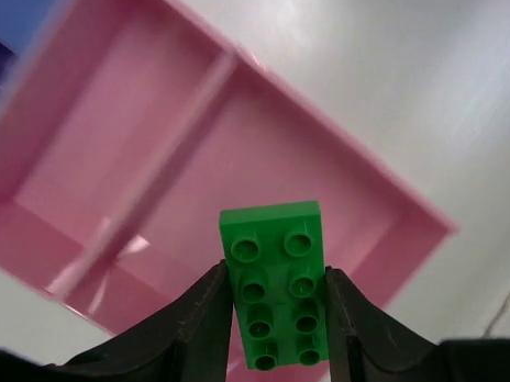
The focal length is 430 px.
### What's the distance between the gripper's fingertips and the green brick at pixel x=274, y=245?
about 0.7 in

